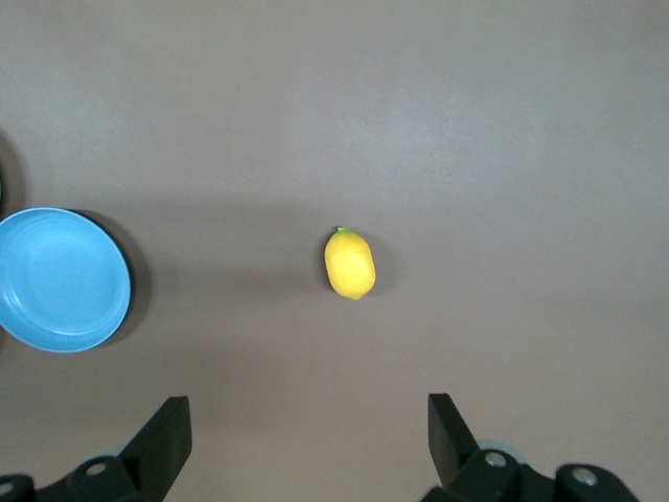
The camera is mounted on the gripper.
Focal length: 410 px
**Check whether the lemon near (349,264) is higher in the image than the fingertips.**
Yes.

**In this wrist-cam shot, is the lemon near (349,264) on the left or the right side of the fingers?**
Right.

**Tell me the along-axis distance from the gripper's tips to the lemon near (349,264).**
Roughly 0.324 m.

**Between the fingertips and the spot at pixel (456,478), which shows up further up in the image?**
The fingertips.

